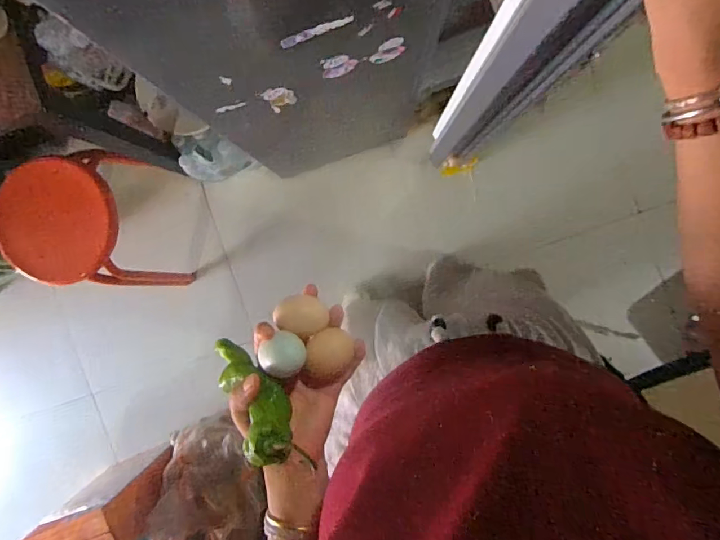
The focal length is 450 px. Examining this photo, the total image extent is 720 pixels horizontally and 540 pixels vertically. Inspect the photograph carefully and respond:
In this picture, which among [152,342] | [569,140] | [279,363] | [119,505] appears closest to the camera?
[279,363]

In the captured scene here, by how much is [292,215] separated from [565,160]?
82.9 cm

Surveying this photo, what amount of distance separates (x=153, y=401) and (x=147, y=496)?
1.476 ft

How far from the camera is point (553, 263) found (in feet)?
4.85

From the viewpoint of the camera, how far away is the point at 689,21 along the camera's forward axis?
0.958 ft

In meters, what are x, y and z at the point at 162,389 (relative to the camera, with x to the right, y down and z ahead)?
(-0.711, 0.428, 1.562)

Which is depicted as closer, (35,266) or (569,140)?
(35,266)

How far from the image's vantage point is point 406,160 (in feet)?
4.42

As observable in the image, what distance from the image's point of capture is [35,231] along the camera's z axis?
94.9cm

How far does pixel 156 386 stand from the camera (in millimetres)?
1561

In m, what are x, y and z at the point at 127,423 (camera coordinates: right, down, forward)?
(-0.819, 0.538, 1.525)

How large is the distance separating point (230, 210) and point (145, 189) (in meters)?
0.27

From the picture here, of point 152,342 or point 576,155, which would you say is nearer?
point 576,155

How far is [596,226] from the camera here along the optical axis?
1.39m

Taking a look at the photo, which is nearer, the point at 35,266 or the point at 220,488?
the point at 35,266

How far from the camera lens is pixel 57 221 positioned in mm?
956

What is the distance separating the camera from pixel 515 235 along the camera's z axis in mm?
1497

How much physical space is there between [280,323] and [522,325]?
0.852 ft

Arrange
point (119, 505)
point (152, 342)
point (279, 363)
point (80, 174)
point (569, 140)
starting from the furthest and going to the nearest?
point (152, 342)
point (569, 140)
point (119, 505)
point (80, 174)
point (279, 363)

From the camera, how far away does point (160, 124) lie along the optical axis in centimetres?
116.6

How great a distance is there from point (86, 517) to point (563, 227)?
153.7cm

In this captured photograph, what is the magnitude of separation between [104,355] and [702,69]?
168.5cm

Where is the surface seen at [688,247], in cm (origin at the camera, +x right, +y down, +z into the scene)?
(23.4, -1.6, 34.3)
